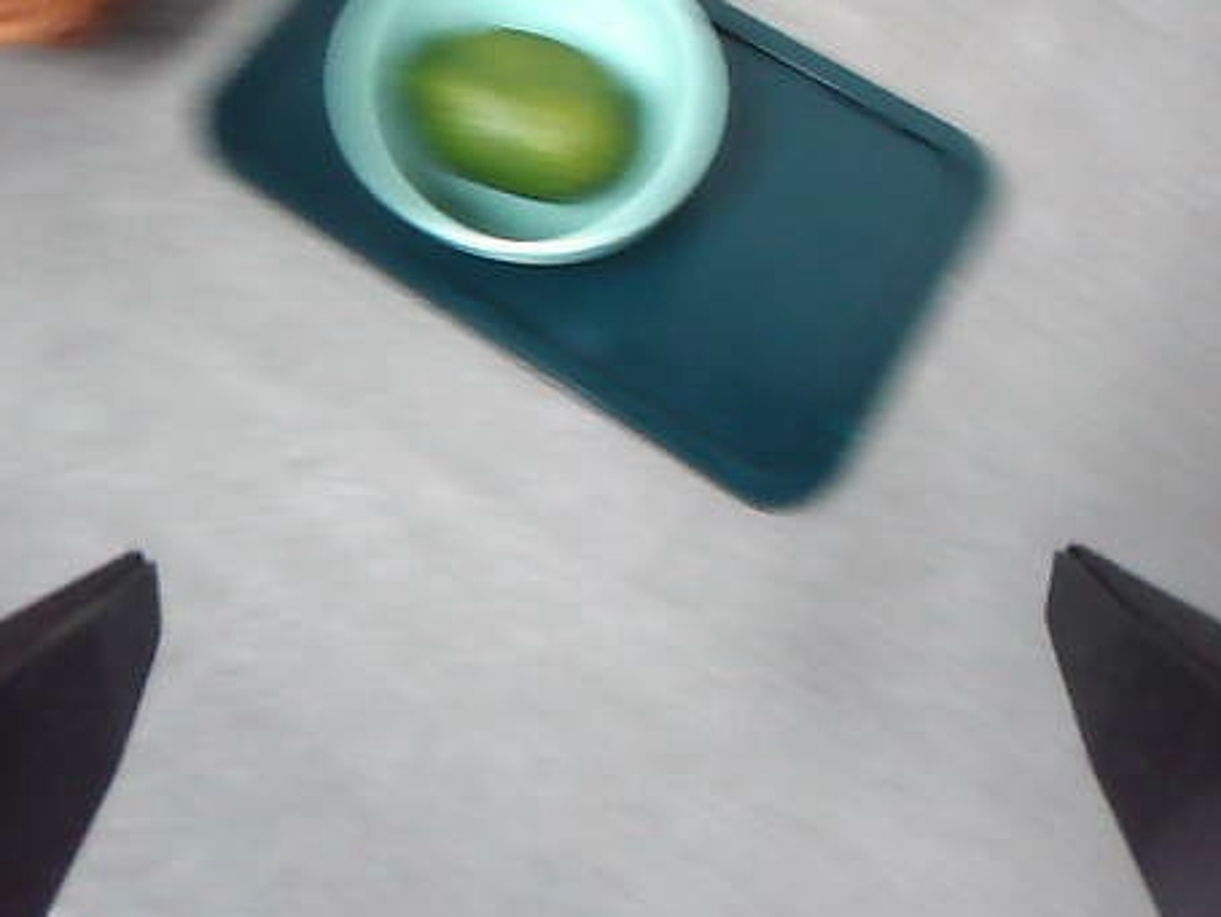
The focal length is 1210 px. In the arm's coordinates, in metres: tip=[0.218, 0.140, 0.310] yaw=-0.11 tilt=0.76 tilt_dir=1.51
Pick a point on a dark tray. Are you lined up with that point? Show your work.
Dark tray: at (746, 329)
Where the gripper would land if it went straight down: (629, 727)
Error right in the image ≈ 0.041 m
Error up in the image ≈ 0.133 m
Image right, in the arm's axes = (cos(yaw), sin(yaw)) = (cos(-0.11), sin(-0.11)) = (0.994, -0.110)
Image up, in the arm's axes = (-sin(yaw), cos(yaw)) = (0.110, 0.994)
Move = error right * image right + error up * image up = 0.041 * (0.994, -0.110) + 0.133 * (0.110, 0.994) = (0.055, 0.128) m
Goal = tip + move = (0.218, 0.140) + (0.055, 0.128) = (0.273, 0.268) m
Distance to move = sqrt(0.055^2 + 0.128^2) = 0.139 m
Lined up (within 0.02 m)? 0.139 >= 0.02, so no
